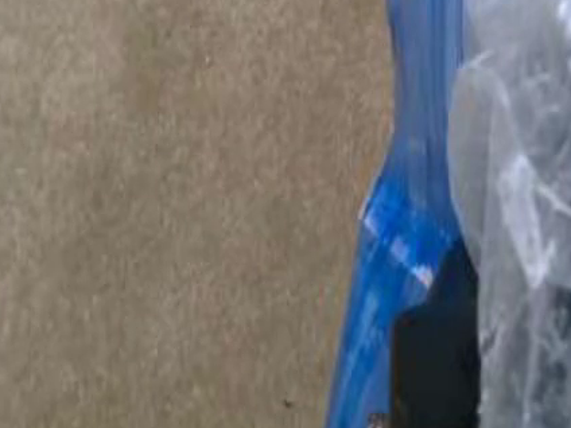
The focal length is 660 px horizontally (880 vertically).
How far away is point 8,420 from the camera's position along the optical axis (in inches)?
16.03

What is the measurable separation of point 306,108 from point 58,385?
7.81 inches

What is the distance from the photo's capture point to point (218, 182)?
0.439 meters

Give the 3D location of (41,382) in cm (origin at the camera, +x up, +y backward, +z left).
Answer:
(-7.5, -41.2, 14.0)

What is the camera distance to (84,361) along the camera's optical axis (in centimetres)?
41.4

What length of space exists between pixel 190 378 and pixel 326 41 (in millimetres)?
192

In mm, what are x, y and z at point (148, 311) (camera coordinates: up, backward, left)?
(-45, -419, 81)

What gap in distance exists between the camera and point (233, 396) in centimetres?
40.0

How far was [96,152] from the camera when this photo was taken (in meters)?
0.451

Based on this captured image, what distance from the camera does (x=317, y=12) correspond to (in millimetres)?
469

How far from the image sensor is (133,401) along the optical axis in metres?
0.404

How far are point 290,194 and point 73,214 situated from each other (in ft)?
0.436

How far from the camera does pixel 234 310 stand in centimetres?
41.5

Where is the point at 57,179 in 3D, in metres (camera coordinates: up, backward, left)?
(0.015, -0.447, 0.139)

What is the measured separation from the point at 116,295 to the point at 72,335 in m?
0.030

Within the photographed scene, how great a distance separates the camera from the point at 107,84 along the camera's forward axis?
1.523 ft

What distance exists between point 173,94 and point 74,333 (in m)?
0.130

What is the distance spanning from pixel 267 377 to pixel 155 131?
0.142m
